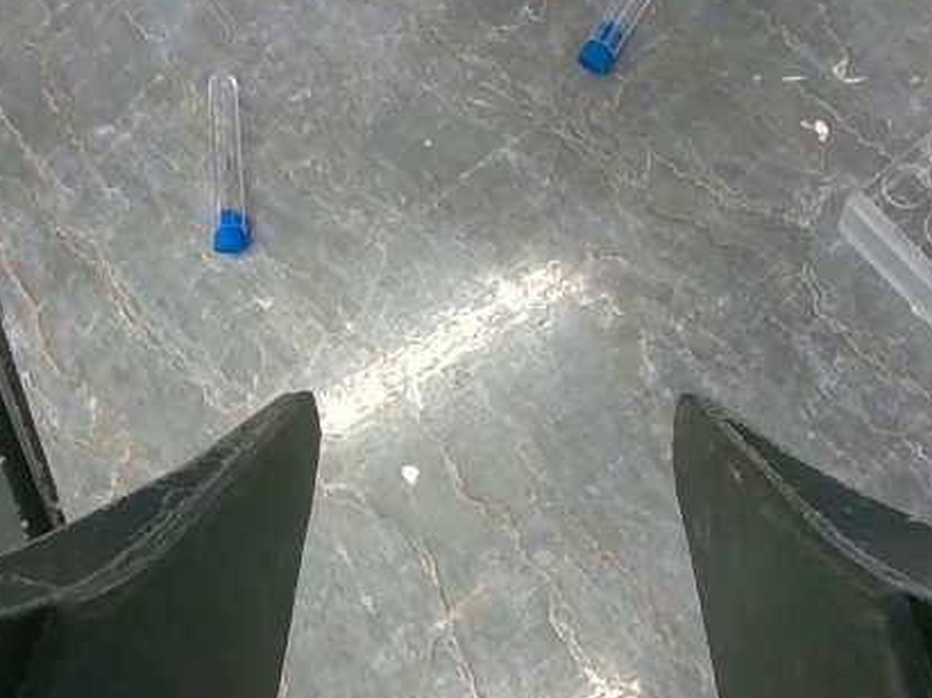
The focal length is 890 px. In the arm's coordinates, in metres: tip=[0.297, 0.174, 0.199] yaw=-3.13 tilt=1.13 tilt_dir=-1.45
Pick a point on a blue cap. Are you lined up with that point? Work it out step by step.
Blue cap: at (230, 239)
Where the gripper would land if it went straight down: (623, 479)
Offset right in the image ~ -0.161 m
Offset up in the image ~ 0.104 m
Image right, in the arm's axes = (cos(yaw), sin(yaw)) = (cos(-3.13), sin(-3.13)) = (-1.000, -0.012)
Image up, in the arm's axes = (-sin(yaw), cos(yaw)) = (0.012, -1.000)
Move = offset right * image right + offset up * image up = -0.161 * (-1.000, -0.012) + 0.104 * (0.012, -1.000) = (0.162, -0.102) m
Goal = tip + move = (0.297, 0.174) + (0.162, -0.102) = (0.459, 0.072) m
Distance to move = sqrt(0.162**2 + (-0.102)**2) = 0.191 m
Lined up (within 0.02 m)? 0.191 >= 0.02, so no
